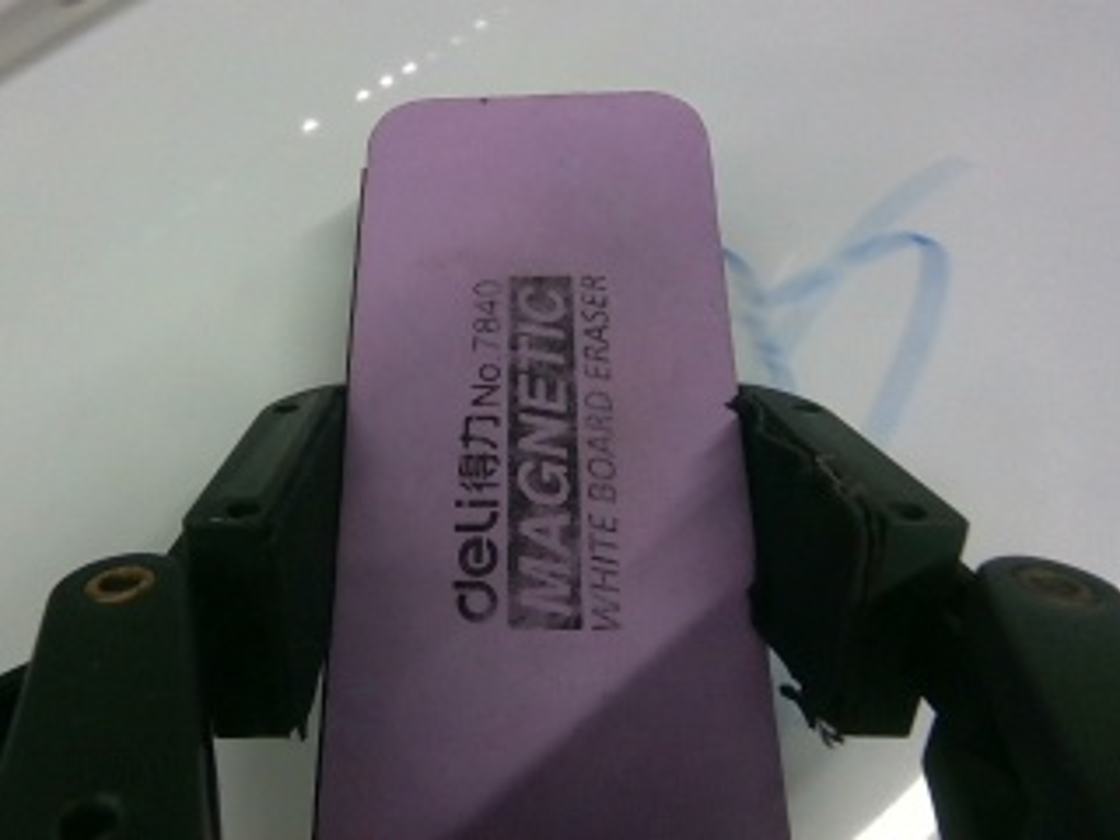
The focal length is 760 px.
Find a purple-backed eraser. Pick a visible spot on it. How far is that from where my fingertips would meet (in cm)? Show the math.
Where the fingertips would meet: pixel (530, 471), depth ≈ 11.4 cm
Purple-backed eraser: pixel (551, 708), depth ≈ 7.7 cm
Ahead = object depth - fingertip depth = 7.7 - 11.4 = -3.7 cm
Right of the fingertips ≈ -0.1 cm
Down from the fingertips ≈ 2.2 cm
Straight-line distance = √(ahead² + right² + down²) = √((-3.7)² + (-0.1)² + 2.2²) = 4.3 cm
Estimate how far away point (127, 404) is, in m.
0.132
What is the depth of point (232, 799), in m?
0.103
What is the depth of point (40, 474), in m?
0.128
